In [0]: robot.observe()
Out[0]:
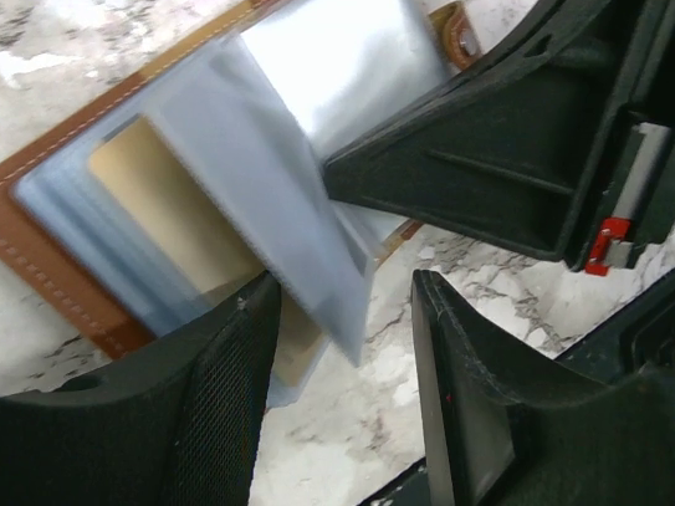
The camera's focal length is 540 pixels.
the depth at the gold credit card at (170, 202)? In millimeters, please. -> 146
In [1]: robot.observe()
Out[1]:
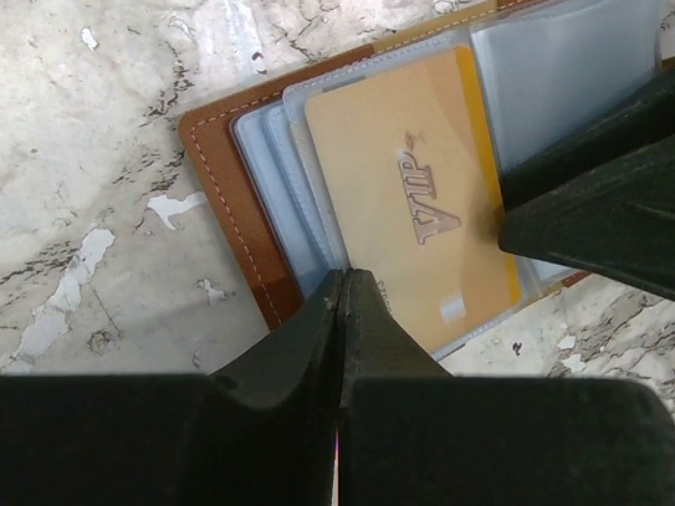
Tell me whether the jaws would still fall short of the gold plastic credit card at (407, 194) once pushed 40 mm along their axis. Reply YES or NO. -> NO.
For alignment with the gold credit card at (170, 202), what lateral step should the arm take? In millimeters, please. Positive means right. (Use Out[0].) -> -47
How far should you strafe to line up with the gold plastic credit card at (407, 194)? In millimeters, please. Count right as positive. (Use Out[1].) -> +17
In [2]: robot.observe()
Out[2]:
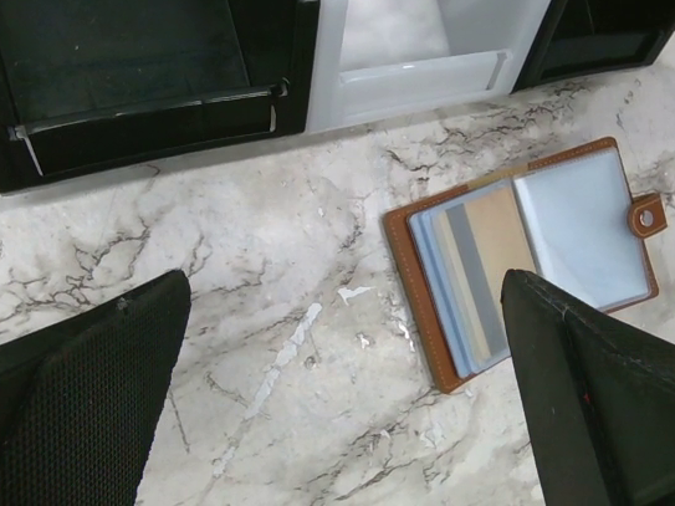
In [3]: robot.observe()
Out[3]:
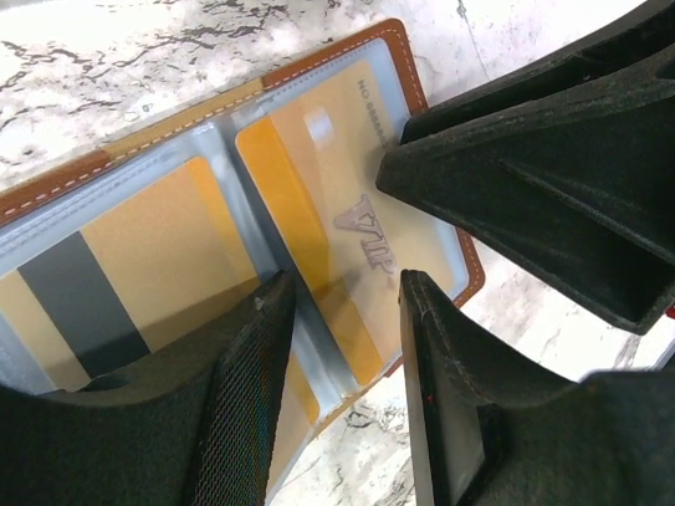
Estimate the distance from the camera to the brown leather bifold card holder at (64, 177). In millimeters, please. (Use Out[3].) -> 114
